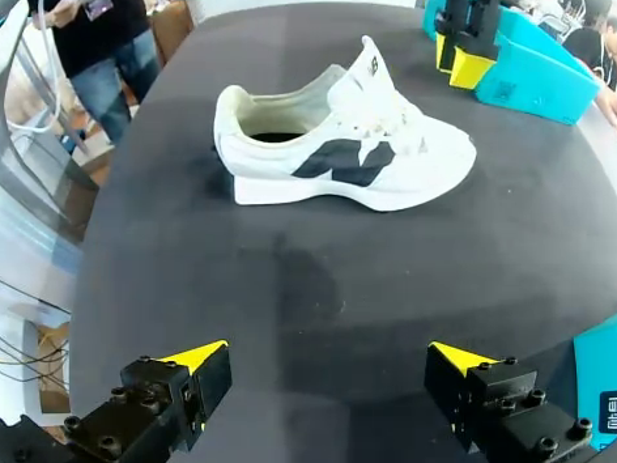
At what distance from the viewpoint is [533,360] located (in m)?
0.200

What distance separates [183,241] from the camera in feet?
0.957

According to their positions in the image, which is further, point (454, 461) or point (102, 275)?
point (102, 275)

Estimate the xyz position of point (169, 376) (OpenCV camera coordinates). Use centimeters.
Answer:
(-4.5, 4.5, 7.1)

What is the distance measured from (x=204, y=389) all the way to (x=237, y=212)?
9.28 inches

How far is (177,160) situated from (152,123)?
13.7 cm

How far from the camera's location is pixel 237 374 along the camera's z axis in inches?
8.87

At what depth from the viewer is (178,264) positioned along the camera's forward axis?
0.279m

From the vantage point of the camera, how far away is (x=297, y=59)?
0.455 metres

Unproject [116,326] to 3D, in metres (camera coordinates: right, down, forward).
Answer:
(-0.226, 0.105, 0.250)

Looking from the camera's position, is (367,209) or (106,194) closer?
(367,209)

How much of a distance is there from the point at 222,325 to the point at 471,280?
25.8 centimetres

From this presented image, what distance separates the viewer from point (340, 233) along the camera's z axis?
0.283 metres

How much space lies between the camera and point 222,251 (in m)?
0.283

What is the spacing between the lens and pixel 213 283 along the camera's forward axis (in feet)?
0.878

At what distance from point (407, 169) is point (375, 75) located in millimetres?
98

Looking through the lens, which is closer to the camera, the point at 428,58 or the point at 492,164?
the point at 492,164

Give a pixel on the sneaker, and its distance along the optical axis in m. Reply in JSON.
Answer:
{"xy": [344, 141], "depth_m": 0.230}
